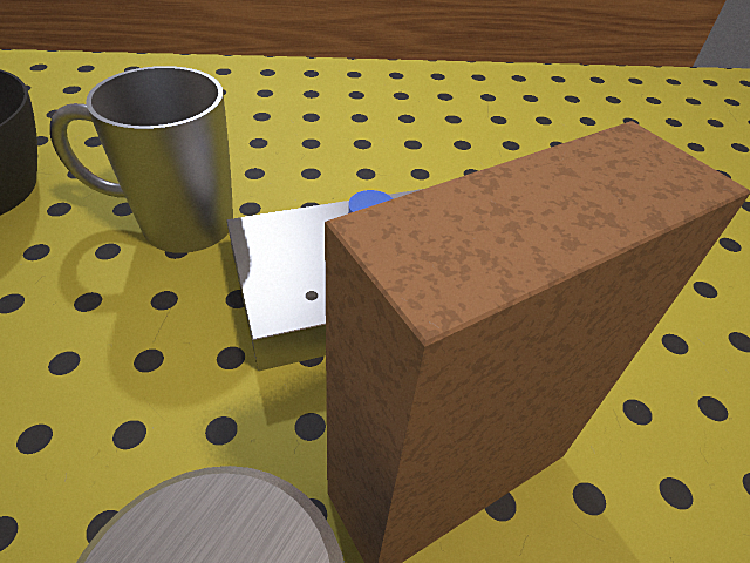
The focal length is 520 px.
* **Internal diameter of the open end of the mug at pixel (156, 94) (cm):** 7
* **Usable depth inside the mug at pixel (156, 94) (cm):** 10
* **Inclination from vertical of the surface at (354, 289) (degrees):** 0
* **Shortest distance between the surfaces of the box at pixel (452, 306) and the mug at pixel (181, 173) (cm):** 19
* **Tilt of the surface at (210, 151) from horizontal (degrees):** 87
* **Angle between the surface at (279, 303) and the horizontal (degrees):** 0
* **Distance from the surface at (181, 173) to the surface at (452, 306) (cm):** 26
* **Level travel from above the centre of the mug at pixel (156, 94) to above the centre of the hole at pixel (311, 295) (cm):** 14
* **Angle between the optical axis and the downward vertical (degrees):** 44
